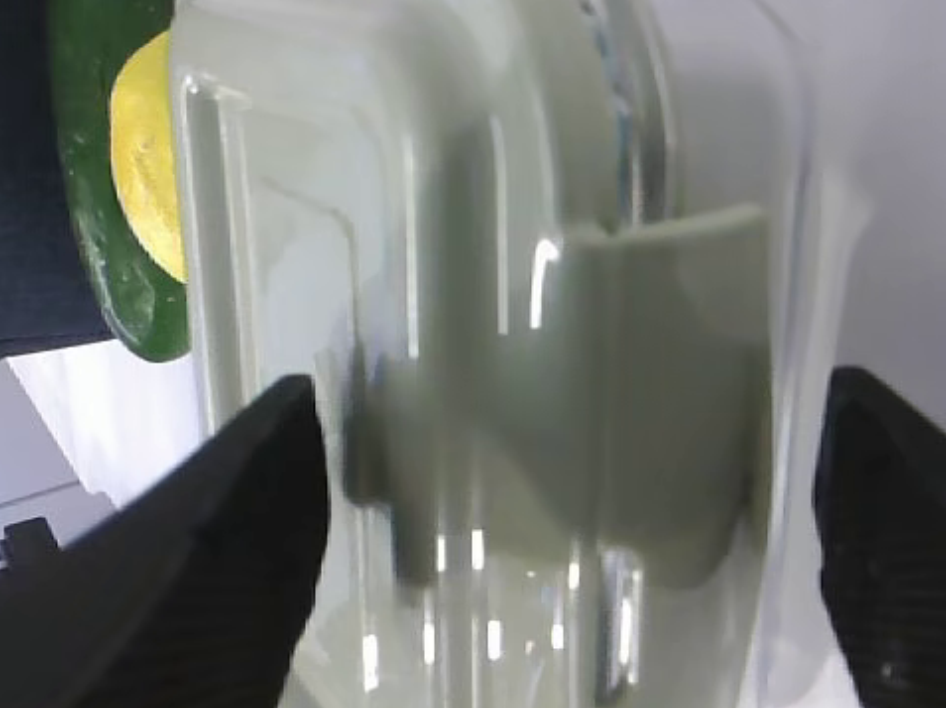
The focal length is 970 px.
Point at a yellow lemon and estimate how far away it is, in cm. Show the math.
Pixel: (143, 171)
Edges: (136, 52), (151, 256)
Size in the image = sqrt((151 - 136)**2 + (256 - 52)**2) = 205 px
True size ~ 5.0 cm
Distance = focal length * true size / size in the image = 970 * 5.0 / 205 = 23.7 cm
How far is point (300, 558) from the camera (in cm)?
10.7
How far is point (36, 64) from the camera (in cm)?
31.9
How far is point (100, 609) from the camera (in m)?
0.072
